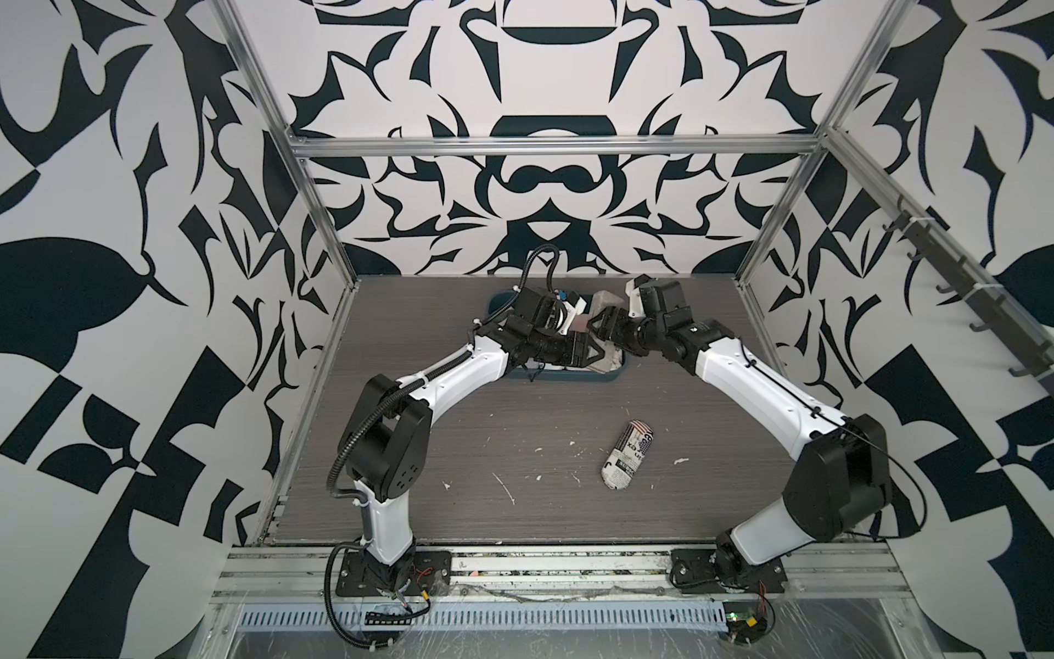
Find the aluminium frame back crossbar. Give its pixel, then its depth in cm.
(297, 145), 92.9 cm
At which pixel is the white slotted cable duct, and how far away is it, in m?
(527, 616), 0.718 m
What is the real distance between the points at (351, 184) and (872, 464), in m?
1.113
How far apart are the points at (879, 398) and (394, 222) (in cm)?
116.5
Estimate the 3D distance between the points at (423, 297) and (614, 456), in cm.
71.6
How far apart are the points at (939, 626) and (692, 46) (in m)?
1.113
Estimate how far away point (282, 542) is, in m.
0.812
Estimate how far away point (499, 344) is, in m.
0.643
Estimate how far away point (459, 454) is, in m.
0.900
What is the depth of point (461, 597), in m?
0.733
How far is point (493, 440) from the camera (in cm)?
92.5
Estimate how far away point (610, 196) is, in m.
1.077
